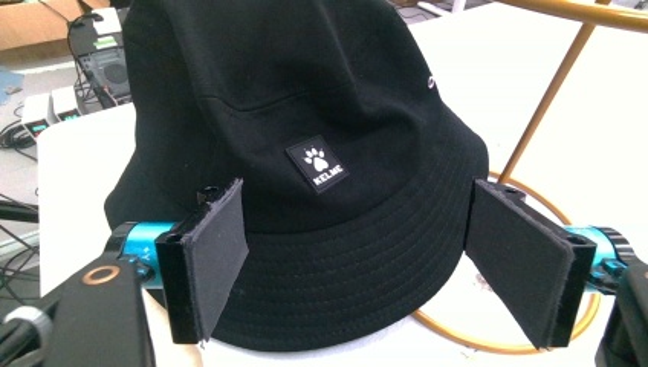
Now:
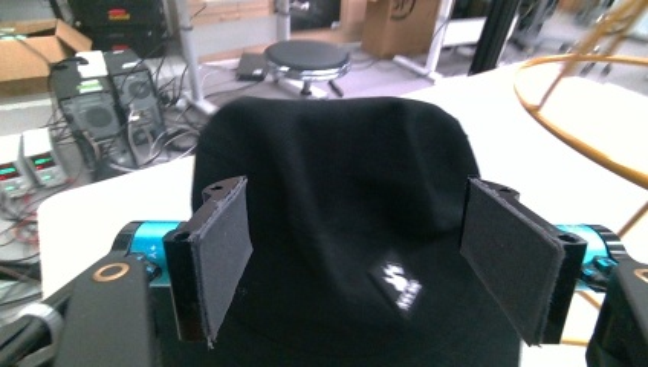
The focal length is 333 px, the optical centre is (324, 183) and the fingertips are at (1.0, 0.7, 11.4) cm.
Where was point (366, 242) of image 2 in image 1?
[292, 129]
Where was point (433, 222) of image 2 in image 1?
[359, 109]
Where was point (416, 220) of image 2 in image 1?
[340, 106]
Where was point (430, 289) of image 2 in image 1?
[358, 177]
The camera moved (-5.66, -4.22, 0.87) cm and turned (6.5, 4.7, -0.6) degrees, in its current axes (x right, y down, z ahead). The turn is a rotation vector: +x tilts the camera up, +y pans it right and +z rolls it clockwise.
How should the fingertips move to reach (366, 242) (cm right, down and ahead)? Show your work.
Match in image 1: (292, 129)
Lens distortion: small
Without the rotation = (292, 129) rotated by (-6.5, -4.7, 0.6) degrees = (265, 166)
Disparity in x = 265 − 366 = -101 px
Pixels from centre = 265 − 324 = -59 px
Depth = (focal length × move right − pixels from centre × move ahead) ÷ disparity = (333 × (-5.66) − (-59) × 0.87) ÷ (-101) = (-1884.78 − (-51.33)) ÷ (-101) = -1833.45 ÷ (-101) = 18.2 cm
Right of the camera = (x − centre x) × depth ÷ focal length = (366 − 324) × 18.2 ÷ 333 = 2.3 cm
Down from the camera = (y − centre y) × depth ÷ focal length = (242 − 183) × 18.2 ÷ 333 = 3.2 cm
Offset = (right, down, depth) − fingertips = (2.3, 3.2, 18.2) − (1.0, 0.7, 11.4) = (1.3, 2.5, 6.8) cm
Between the fingers? no
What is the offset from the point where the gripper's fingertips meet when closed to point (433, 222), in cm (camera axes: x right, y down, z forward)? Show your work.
Match in image 1: (359, 109)
Lens distortion: small
Without the rotation = (359, 109) rotated by (-6.5, -4.7, 0.6) degrees = (332, 148)
Disparity in x = 332 − 433 = -101 px
Pixels from centre = 332 − 324 = 8 px
Depth = (focal length × move right − pixels from centre × move ahead) ÷ disparity = (333 × (-5.66) − 8 × 0.87) ÷ (-101) = (-1884.78 − 6.96) ÷ (-101) = -1891.74 ÷ (-101) = 18.7 cm
Right of the camera = (x − centre x) × depth ÷ focal length = (433 − 324) × 18.7 ÷ 333 = 6.1 cm
Down from the camera = (y − centre y) × depth ÷ focal length = (222 − 183) × 18.7 ÷ 333 = 2.2 cm
Offset = (right, down, depth) − fingertips = (6.1, 2.2, 18.7) − (1.0, 0.7, 11.4) = (5.1, 1.5, 7.3) cm
Between the fingers? no
